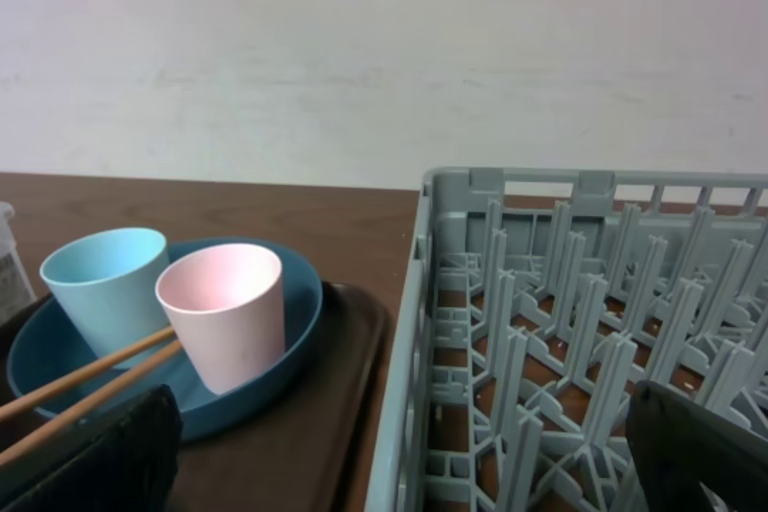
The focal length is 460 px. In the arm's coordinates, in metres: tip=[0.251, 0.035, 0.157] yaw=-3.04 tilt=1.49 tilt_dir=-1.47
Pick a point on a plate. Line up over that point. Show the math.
Plate: pixel (50, 350)
Going straight down, the gripper lands: below the picture
Error right in the picture ~ -0.237 m
Error up in the picture ~ 0.171 m
Picture right, in the arm's axes = (cos(yaw), sin(yaw)) = (cos(-3.04), sin(-3.04)) = (-0.995, -0.101)
Picture up, in the arm's axes = (-sin(yaw), cos(yaw)) = (0.101, -0.995)
Move = error right * picture right + error up * picture up = -0.237 * (-0.995, -0.101) + 0.171 * (0.101, -0.995) = (0.253, -0.146) m
Target = tip + move = (0.251, 0.035) + (0.253, -0.146) = (0.504, -0.111) m
Length of the move = sqrt(0.253**2 + (-0.146)**2) = 0.292 m
Already lined up (within 0.02 m)? 0.292 >= 0.02, so no
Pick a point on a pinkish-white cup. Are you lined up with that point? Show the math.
Pinkish-white cup: pixel (221, 285)
Going straight down, the gripper lands: below the picture
Error right in the picture ~ -0.121 m
Error up in the picture ~ 0.196 m
Picture right, in the arm's axes = (cos(yaw), sin(yaw)) = (cos(-3.04), sin(-3.04)) = (-0.995, -0.101)
Picture up, in the arm's axes = (-sin(yaw), cos(yaw)) = (0.101, -0.995)
Move = error right * picture right + error up * picture up = -0.121 * (-0.995, -0.101) + 0.196 * (0.101, -0.995) = (0.140, -0.183) m
Target = tip + move = (0.251, 0.035) + (0.140, -0.183) = (0.391, -0.148) m
Length of the move = sqrt(0.140**2 + (-0.183)**2) = 0.230 m
Lined up (within 0.02 m)? 0.230 >= 0.02, so no
